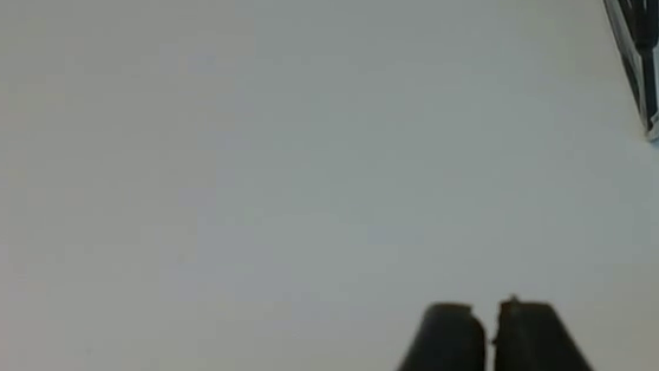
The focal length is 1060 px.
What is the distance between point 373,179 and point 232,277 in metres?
0.06

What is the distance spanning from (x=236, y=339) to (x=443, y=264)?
6.6 cm

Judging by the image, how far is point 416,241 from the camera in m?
0.34

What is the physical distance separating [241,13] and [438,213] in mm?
162

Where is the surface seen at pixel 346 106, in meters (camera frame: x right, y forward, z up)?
(0.006, 0.404, 0.030)

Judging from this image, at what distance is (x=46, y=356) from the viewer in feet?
1.12

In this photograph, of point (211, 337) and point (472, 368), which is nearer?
point (472, 368)

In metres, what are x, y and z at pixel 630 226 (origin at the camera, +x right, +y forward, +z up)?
(0.094, 0.328, -0.013)

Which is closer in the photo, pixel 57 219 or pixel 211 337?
pixel 211 337

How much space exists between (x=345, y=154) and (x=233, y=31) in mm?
105

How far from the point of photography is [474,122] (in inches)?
15.00

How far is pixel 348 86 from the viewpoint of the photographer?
0.41 metres

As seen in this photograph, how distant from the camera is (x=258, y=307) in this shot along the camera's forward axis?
338mm

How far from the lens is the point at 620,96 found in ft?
1.23

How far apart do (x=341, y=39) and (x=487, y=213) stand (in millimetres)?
124

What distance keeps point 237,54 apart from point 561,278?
185 mm

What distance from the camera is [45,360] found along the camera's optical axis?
34.1 centimetres

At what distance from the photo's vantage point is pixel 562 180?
35.0 cm

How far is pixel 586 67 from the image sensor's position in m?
0.39

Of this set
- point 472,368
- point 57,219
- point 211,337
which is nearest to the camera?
point 472,368

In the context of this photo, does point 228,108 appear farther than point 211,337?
Yes

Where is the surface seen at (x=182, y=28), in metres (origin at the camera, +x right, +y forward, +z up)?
(-0.063, 0.469, 0.068)

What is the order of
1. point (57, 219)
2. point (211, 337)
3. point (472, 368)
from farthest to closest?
point (57, 219) > point (211, 337) > point (472, 368)
